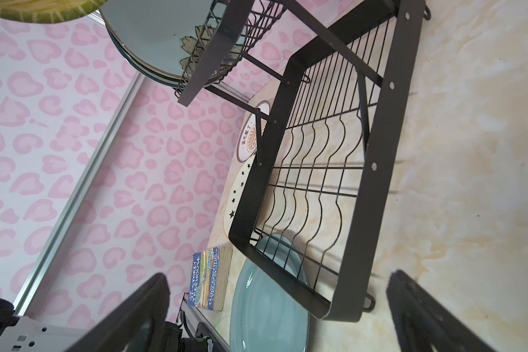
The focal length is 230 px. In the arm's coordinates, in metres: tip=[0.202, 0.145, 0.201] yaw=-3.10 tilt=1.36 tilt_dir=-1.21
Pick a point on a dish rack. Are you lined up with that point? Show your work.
Dish rack: at (314, 195)
Where the gripper would land if lowered vertically: (473, 322)
Gap right in the image ~ -0.151 m
Gap up in the image ~ 0.189 m
Image right, in the arm's axes = (cos(yaw), sin(yaw)) = (cos(-3.10), sin(-3.10)) = (-0.999, -0.042)
Image up, in the arm's axes = (-sin(yaw), cos(yaw)) = (0.042, -0.999)
Move = gap right * image right + gap up * image up = -0.151 * (-0.999, -0.042) + 0.189 * (0.042, -0.999) = (0.159, -0.182) m
Goal = tip + move = (0.202, 0.145) + (0.159, -0.182) = (0.361, -0.037) m
Length of the move = sqrt(0.159**2 + (-0.182)**2) = 0.242 m
Lined up (within 0.02 m)? 0.242 >= 0.02, so no
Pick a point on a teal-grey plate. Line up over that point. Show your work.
Teal-grey plate: at (269, 319)
Where the gripper would land if lowered vertically: (473, 322)
Gap right in the image ~ -0.286 m
Gap up in the image ~ 0.034 m
Image right, in the arm's axes = (cos(yaw), sin(yaw)) = (cos(-3.10), sin(-3.10)) = (-0.999, -0.042)
Image up, in the arm's axes = (-sin(yaw), cos(yaw)) = (0.042, -0.999)
Move = gap right * image right + gap up * image up = -0.286 * (-0.999, -0.042) + 0.034 * (0.042, -0.999) = (0.287, -0.022) m
Goal = tip + move = (0.202, 0.145) + (0.287, -0.022) = (0.489, 0.123) m
Length of the move = sqrt(0.287**2 + (-0.022)**2) = 0.288 m
Already lined up (within 0.02 m)? 0.288 >= 0.02, so no
